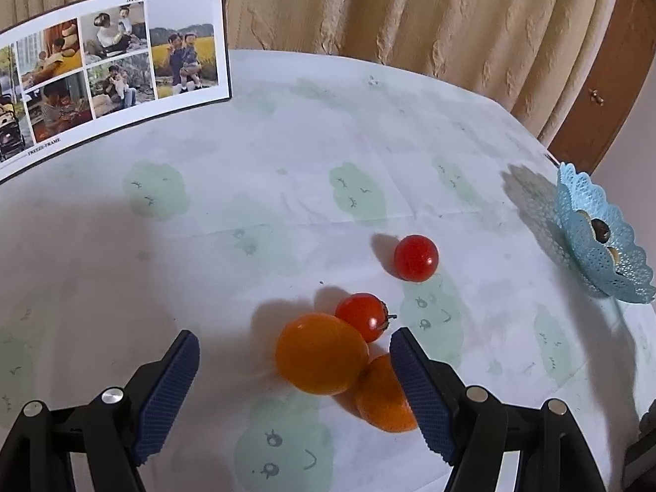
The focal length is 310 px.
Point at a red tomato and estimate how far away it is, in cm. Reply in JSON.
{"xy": [364, 317], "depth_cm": 14.4}
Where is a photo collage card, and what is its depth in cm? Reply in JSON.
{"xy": [89, 73], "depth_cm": 19.6}
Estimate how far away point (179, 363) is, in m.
0.09
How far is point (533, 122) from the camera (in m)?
0.75
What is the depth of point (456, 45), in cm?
62.5
